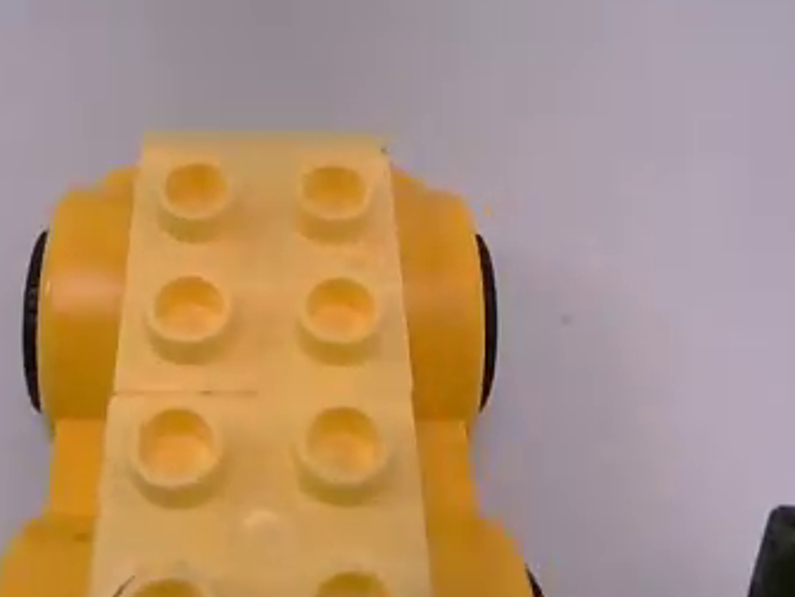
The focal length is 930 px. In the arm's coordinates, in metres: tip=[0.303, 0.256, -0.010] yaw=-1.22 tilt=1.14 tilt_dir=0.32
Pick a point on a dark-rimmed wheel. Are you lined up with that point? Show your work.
Dark-rimmed wheel: pixel (36, 264)
Going straight down, the gripper lands at: (305, 567)
Error right in the picture ≈ -0.035 m
Error up in the picture ≈ 0.039 m
Picture right, in the arm's axes = (cos(yaw), sin(yaw)) = (cos(-1.22), sin(-1.22)) = (0.344, -0.939)
Picture up, in the arm's axes = (-sin(yaw), cos(yaw)) = (0.939, 0.344)
Move = error right * picture right + error up * picture up = -0.035 * (0.344, -0.939) + 0.039 * (0.939, 0.344) = (0.025, 0.046) m
Goal = tip + move = (0.303, 0.256) + (0.025, 0.046) = (0.328, 0.302) m
Length of the move = sqrt(0.025^2 + 0.046^2) = 0.052 m
Lined up (within 0.02 m)? 0.052 >= 0.02, so no
